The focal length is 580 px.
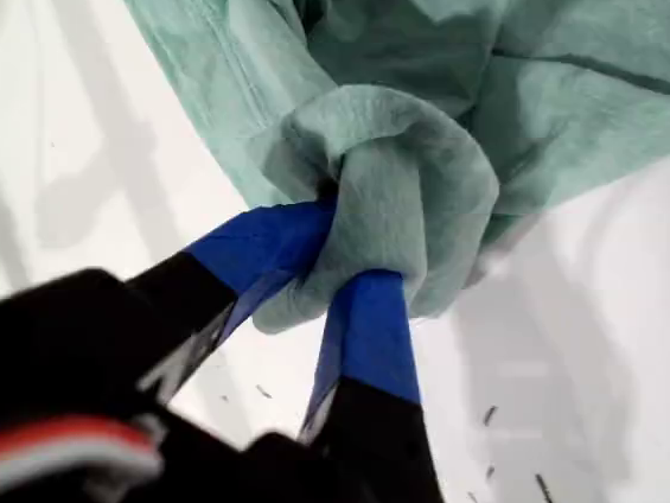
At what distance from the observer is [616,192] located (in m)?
0.21

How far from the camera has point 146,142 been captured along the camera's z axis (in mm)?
336

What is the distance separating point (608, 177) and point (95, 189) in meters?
0.30

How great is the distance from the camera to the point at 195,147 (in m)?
0.32

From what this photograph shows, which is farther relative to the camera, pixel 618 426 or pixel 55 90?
pixel 55 90

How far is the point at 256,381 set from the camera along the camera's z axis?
1.137 feet

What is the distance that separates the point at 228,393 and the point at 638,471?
0.23m

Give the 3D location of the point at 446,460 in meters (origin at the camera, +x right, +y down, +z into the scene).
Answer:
(0.057, 0.107, 0.298)

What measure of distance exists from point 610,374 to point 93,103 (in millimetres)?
308

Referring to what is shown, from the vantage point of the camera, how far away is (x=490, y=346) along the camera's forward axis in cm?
26.2

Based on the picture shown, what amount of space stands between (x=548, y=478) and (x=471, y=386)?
57 mm

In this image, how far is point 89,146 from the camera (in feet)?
1.18

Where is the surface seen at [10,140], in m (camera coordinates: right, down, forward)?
(-0.214, -0.073, 0.393)

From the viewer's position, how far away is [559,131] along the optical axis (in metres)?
0.21

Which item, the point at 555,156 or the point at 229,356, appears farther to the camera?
the point at 229,356

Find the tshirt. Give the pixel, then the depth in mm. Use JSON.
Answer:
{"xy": [471, 99], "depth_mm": 214}

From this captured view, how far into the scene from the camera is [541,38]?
0.20 m

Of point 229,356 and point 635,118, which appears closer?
point 635,118

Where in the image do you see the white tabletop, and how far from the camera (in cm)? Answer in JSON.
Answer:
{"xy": [637, 360], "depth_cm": 23.3}
